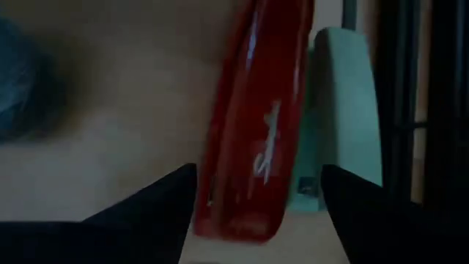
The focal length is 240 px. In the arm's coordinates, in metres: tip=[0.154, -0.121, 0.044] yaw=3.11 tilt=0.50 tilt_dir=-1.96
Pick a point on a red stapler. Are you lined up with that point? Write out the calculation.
Red stapler: at (256, 139)
Spot straight below the gripper: (257, 172)
Gap right in the image ≈ 0.000 m
Gap up in the image ≈ 0.015 m
Image right, in the arm's axes = (cos(yaw), sin(yaw)) = (cos(3.11), sin(3.11)) = (-1.000, 0.032)
Image up, in the arm's axes = (-sin(yaw), cos(yaw)) = (-0.032, -1.000)
Move = gap right × image right + gap up × image up = 0.000 × (-1.000, 0.032) + 0.015 × (-0.032, -1.000) = (0.000, -0.015) m
New position = tip + move = (0.154, -0.121) + (0.000, -0.015) = (0.154, -0.136) m
Distance to move = √(0.000² + (-0.015)²) = 0.015 m
Lined up (within 0.02 m)? 0.015 < 0.02, so yes
